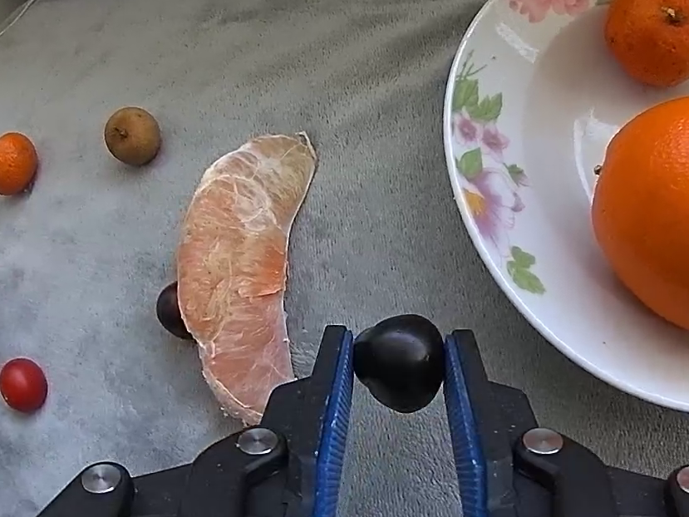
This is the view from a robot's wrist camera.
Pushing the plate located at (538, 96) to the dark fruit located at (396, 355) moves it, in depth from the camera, closer
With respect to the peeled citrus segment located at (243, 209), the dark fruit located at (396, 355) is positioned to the right in the frame.
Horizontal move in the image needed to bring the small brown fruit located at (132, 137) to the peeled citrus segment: right.
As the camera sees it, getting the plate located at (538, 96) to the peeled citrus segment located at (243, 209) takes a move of 10 cm left, 4 cm down and 0 cm back.
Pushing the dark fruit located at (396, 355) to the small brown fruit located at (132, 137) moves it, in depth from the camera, farther
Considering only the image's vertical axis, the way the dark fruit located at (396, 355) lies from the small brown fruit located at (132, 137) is down.
